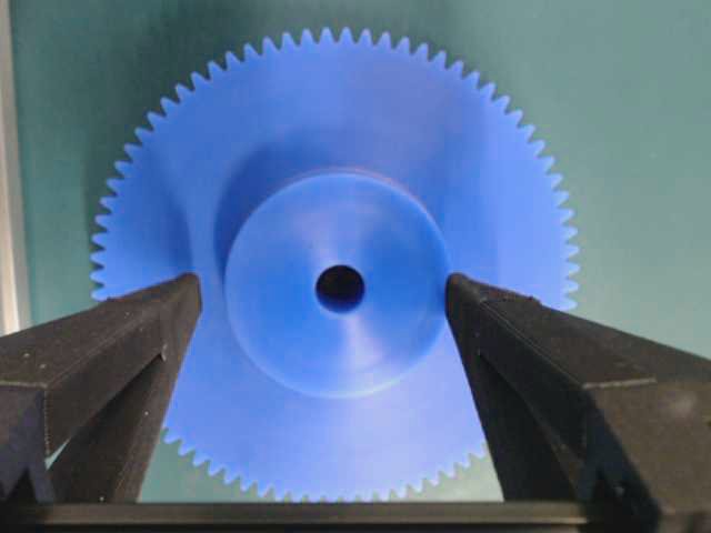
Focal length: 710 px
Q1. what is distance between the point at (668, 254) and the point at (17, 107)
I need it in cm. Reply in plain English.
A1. I get 17.3 cm.

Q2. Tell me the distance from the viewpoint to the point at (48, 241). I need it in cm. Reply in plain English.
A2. Around 17.7 cm.

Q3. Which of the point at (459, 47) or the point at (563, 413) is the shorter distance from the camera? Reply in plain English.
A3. The nearer one is the point at (563, 413).

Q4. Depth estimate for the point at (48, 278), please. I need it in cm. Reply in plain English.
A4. 17.8 cm from the camera.

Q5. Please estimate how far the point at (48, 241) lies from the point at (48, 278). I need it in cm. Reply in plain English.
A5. Straight line: 0.9 cm.

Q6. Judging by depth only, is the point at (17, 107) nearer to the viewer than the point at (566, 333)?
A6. no

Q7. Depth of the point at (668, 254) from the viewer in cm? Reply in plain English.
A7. The camera is 19.1 cm from the point at (668, 254).

